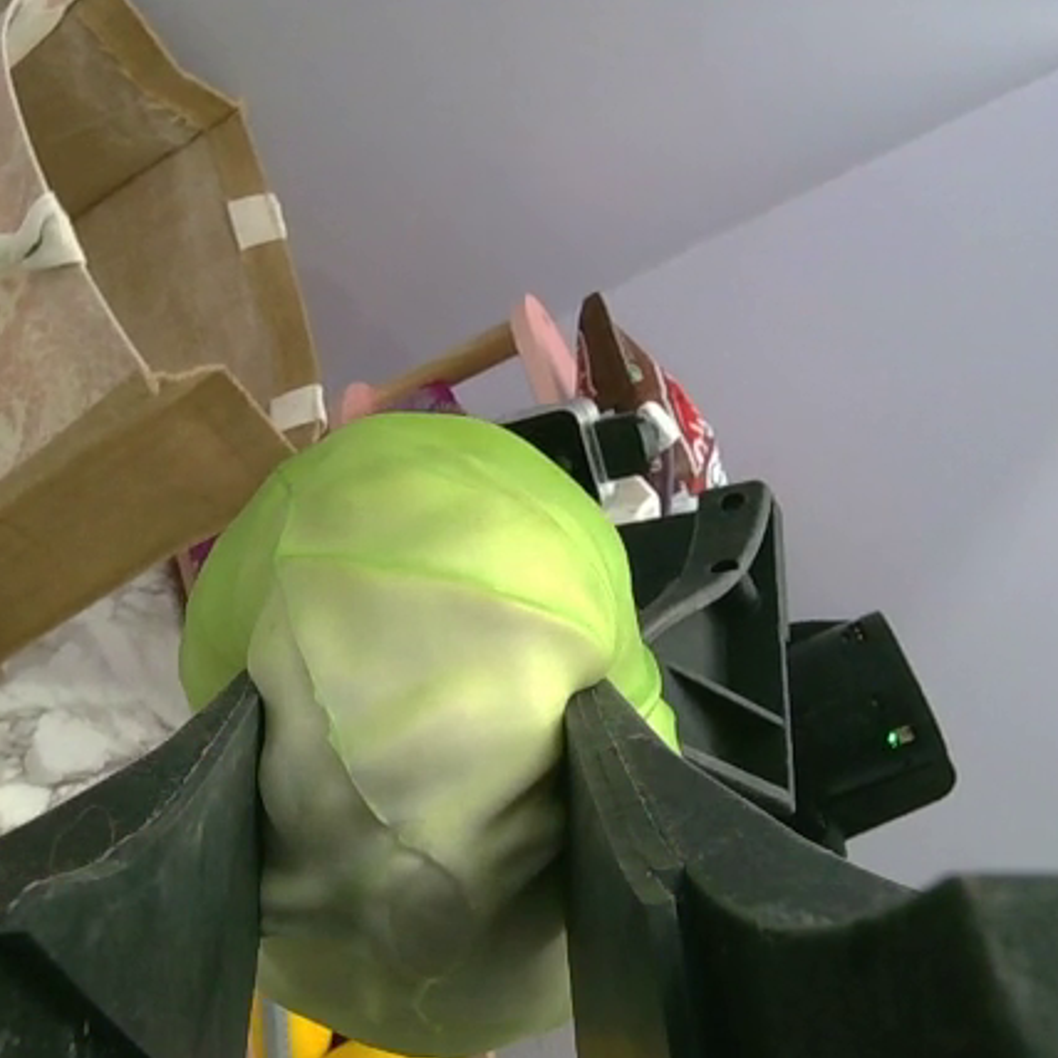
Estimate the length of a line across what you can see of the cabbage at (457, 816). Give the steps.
Actual size ≈ 9.2 cm
Opposite edges: (358, 423), (514, 1040)
Size in pixels = √((514 - 358)² + (1040 - 423)²) = 636 px
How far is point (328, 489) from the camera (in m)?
0.140
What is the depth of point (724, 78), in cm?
77.9
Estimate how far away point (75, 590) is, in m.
0.553
